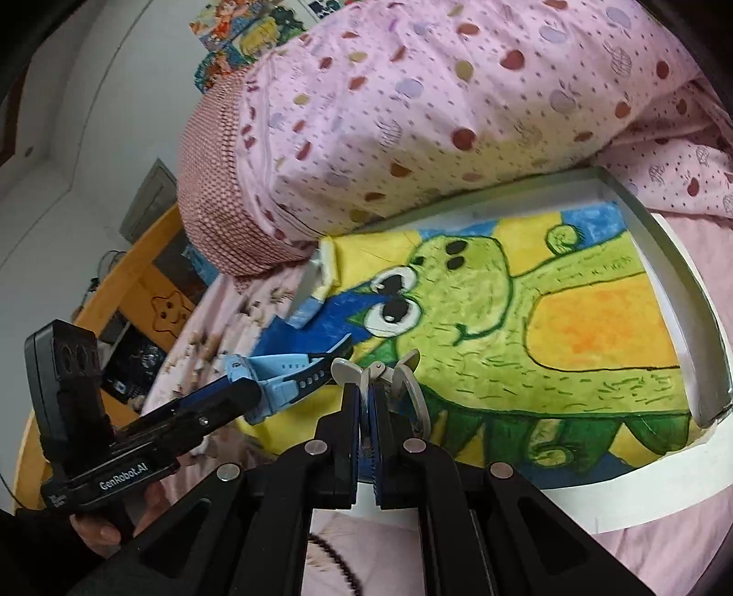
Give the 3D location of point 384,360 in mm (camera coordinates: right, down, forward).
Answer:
(18, 33, 226)

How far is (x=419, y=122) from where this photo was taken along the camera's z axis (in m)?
0.16

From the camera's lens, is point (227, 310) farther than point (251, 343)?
Yes

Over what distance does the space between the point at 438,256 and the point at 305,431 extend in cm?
20.1

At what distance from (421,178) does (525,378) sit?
17.9 centimetres

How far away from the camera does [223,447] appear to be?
0.836 ft

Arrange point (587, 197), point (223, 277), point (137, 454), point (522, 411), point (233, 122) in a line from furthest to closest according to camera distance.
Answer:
point (223, 277), point (233, 122), point (587, 197), point (522, 411), point (137, 454)

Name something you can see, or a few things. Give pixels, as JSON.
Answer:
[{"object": "white hair clip", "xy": [390, 372]}, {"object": "white tray", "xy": [697, 321]}]

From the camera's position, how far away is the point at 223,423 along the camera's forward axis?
0.439ft

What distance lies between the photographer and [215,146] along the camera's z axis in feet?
1.01

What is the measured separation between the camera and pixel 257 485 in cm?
6.4

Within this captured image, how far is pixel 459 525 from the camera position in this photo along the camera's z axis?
0.154ft

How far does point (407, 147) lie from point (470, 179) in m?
0.07

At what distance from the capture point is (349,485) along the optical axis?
66mm

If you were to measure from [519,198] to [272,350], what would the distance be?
28.4 cm

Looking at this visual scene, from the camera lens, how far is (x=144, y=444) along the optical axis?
0.288 ft

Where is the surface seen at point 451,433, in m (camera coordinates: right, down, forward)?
(0.056, 0.072, 0.161)

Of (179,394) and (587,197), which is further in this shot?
(179,394)
